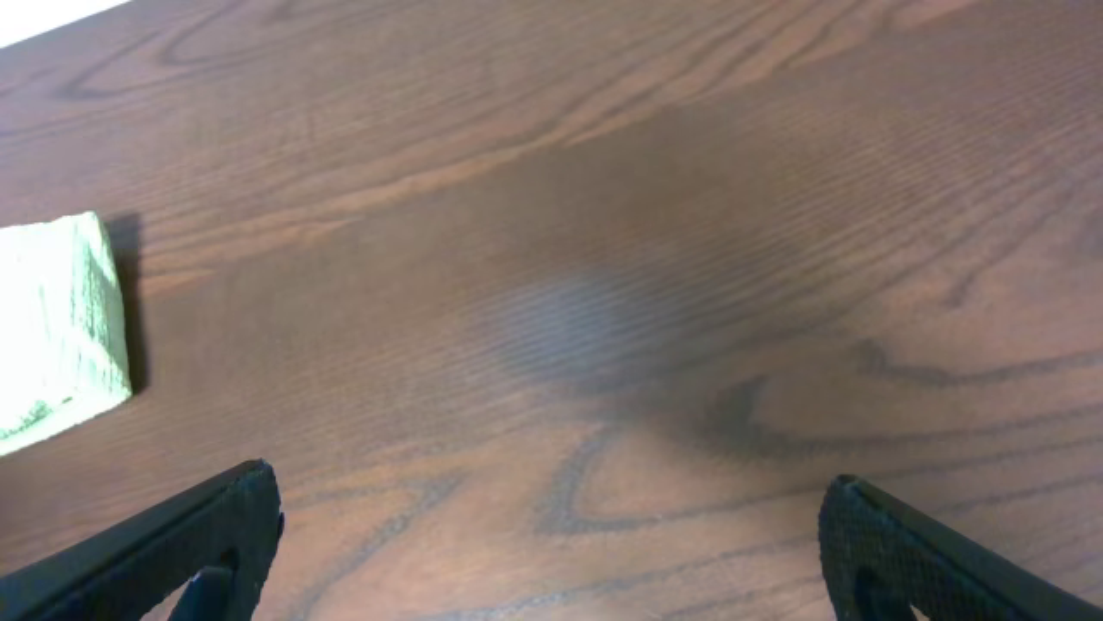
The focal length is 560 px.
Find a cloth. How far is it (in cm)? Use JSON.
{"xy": [62, 335], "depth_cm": 32.3}
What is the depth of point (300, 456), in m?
0.304
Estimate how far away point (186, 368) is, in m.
0.341
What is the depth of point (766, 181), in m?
0.327
